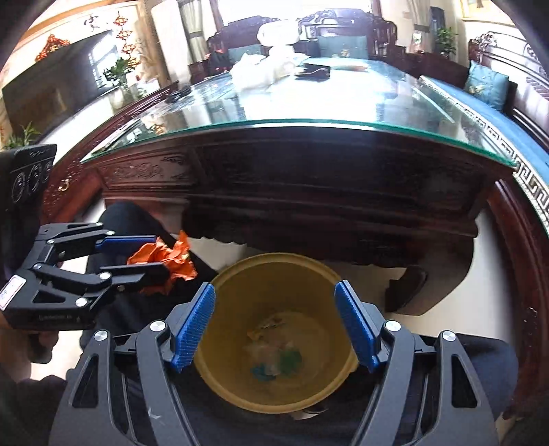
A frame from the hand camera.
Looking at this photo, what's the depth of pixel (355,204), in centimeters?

Roughly 29.4 centimeters.

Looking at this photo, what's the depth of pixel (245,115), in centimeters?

Roughly 25.7 centimeters.

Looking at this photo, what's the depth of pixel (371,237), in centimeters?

Roughly 31.9 centimeters.

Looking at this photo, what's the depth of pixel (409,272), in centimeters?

Roughly 38.4 centimeters.

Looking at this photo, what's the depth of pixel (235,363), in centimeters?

Roughly 42.2 centimeters.

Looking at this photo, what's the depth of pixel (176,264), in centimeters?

Roughly 15.1 centimeters.

